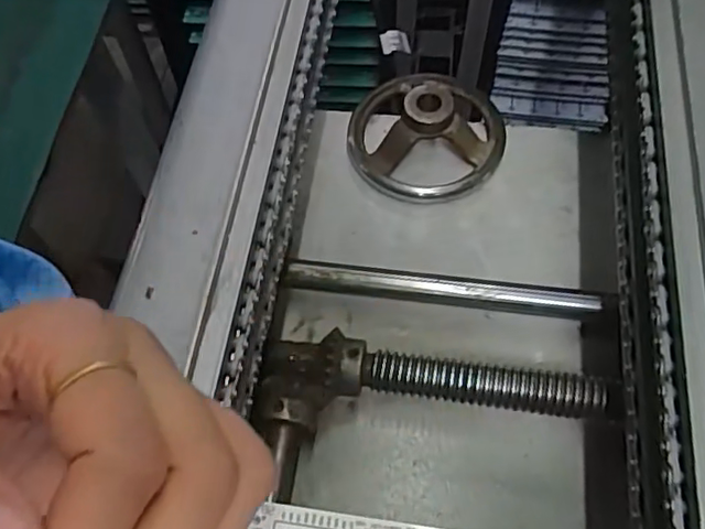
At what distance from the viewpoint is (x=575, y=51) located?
0.566 m

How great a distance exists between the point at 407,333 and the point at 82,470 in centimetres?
23.7

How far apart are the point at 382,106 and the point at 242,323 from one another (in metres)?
0.216

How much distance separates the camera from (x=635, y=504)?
0.796 feet

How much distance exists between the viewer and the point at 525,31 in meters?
0.560

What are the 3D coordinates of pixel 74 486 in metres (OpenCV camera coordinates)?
(-0.057, 0.045, 0.131)

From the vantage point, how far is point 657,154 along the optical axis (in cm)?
27.0

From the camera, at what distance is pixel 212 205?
25.7 centimetres

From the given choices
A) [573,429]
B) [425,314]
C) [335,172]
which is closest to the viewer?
[573,429]

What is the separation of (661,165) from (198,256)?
0.626 ft

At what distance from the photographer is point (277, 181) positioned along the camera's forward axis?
10.97 inches

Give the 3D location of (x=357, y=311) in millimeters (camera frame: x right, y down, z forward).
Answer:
(3, 26, 359)

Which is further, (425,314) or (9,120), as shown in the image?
(9,120)

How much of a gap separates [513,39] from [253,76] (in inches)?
14.07

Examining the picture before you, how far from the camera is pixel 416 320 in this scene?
1.160 ft

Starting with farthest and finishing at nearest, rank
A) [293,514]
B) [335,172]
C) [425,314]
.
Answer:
[335,172] → [425,314] → [293,514]

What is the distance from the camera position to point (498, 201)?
38.3 cm

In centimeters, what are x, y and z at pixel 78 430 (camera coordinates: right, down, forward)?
(-5.8, 3.5, 13.6)

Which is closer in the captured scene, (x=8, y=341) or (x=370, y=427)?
(x=8, y=341)

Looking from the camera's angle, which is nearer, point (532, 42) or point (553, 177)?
point (553, 177)

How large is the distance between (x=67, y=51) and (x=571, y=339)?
1.380ft

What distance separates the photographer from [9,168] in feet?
1.765

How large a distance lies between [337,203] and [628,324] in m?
0.183
